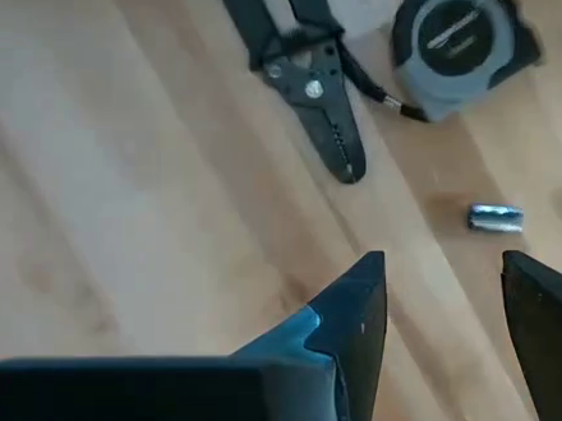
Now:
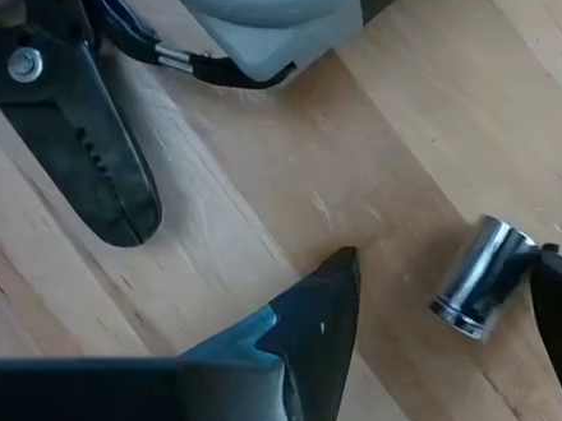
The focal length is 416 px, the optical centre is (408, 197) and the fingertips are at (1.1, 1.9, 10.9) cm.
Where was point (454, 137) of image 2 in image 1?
[506, 158]
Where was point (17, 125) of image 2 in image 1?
[299, 116]
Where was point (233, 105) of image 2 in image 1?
[403, 124]
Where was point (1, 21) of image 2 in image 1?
[300, 62]
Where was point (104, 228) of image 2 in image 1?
[336, 172]
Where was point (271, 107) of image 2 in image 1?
[422, 129]
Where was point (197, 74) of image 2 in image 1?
[400, 112]
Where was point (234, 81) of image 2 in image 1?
[414, 116]
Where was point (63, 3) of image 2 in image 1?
[330, 57]
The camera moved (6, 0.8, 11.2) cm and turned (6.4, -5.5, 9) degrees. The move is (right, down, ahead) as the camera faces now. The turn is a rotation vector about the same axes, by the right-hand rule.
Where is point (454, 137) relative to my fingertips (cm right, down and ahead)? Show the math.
In image 1: (506, 158)
Lens distortion: small
Without the rotation = (506, 158) rotated by (-6.4, 5.5, -9) degrees = (544, 186)
Shift in x = 544 - 454 = 90 px
Pixels from centre = 544 - 408 = 136 px
Depth = (focal length * move right - pixels from centre * move ahead) / shift = (416 * 6 - 136 * 11.2) / 90 = (2496 - 1523.2) / 90 = 972.8 / 90 = 10.8 cm
Right of the camera = (x - centre x) * depth / focal length = (454 - 408) * 10.8 / 416 = 1.2 cm
Down from the camera = (y - centre y) * depth / focal length = (137 - 197) * 10.8 / 416 = -1.6 cm
From the fingertips = (right, down, depth) - fingertips = (1.2, -1.6, 10.8) - (1.1, 1.9, 10.9) = (0.1, -3.5, -0.1) cm
Between the fingers? no
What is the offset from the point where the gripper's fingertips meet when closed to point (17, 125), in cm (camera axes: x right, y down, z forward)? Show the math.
In image 1: (299, 116)
Lens distortion: small
Without the rotation = (299, 116) rotated by (-6.4, 5.5, -9) degrees = (334, 179)
Shift in x = 334 - 17 = 317 px
Pixels from centre = 334 - 408 = -74 px
Depth = (focal length * move right - pixels from centre * move ahead) / shift = (416 * 6 - (-74) * 11.2) / 317 = (2496 - (-828.8)) / 317 = 3324.8 / 317 = 10.5 cm
Right of the camera = (x - centre x) * depth / focal length = (17 - 408) * 10.5 / 416 = -9.9 cm
Down from the camera = (y - centre y) * depth / focal length = (125 - 197) * 10.5 / 416 = -1.8 cm
From the fingertips = (right, down, depth) - fingertips = (-9.9, -1.8, 10.5) - (1.1, 1.9, 10.9) = (-11.0, -3.7, -0.4) cm
Between the fingers? no
